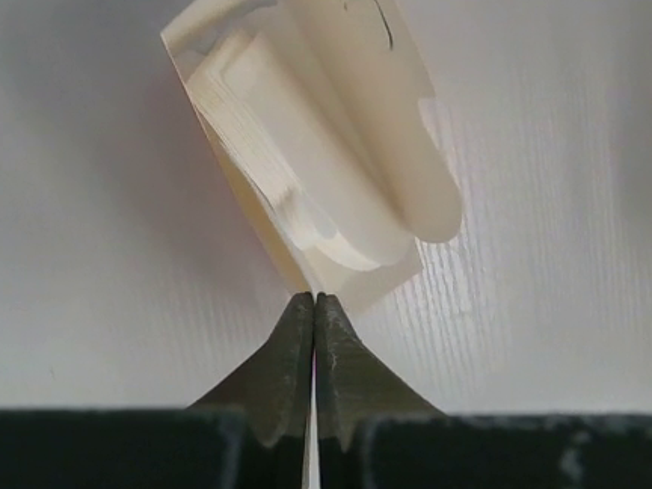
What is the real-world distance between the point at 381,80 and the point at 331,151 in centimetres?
3.8

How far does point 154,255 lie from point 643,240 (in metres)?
0.270

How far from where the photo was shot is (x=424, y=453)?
0.109ft

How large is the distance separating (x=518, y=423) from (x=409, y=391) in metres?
0.053

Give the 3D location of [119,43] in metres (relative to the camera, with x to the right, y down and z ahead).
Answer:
(-0.085, -0.083, 0.240)

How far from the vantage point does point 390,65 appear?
0.172 meters

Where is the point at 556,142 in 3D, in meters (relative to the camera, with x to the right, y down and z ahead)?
(0.121, -0.054, 0.309)

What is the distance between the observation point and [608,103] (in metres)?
0.314

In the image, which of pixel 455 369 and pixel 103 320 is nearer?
pixel 103 320

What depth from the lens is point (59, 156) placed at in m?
0.241

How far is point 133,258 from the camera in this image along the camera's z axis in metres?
0.259

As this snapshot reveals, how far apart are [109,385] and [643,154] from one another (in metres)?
0.304

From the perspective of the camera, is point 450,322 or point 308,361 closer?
point 308,361

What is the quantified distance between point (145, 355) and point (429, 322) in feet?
0.466

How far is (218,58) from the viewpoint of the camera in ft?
0.537

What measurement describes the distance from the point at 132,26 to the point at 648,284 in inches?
12.22

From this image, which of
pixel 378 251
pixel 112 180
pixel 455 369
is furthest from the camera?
pixel 455 369

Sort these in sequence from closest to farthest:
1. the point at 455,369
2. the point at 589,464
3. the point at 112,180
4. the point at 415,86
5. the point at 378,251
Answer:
the point at 589,464
the point at 415,86
the point at 378,251
the point at 112,180
the point at 455,369

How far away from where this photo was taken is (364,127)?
25.1cm

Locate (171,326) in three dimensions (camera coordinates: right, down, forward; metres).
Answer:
(-0.071, 0.038, 0.270)

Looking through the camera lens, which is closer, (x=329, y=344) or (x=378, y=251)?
(x=329, y=344)

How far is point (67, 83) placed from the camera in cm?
23.7

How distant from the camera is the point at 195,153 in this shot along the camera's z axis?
0.257m
